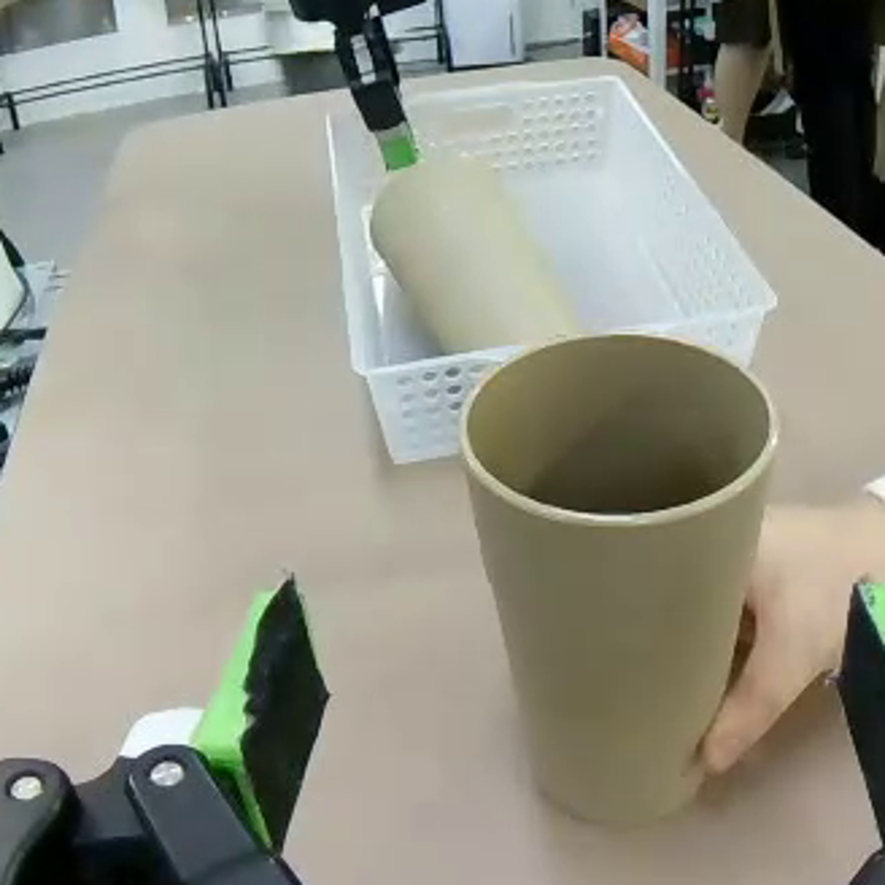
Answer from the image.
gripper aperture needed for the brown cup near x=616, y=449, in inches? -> ~2.9 in
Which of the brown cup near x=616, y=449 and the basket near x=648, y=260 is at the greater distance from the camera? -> the basket
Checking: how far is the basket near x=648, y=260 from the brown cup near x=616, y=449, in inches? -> ~15.0 in
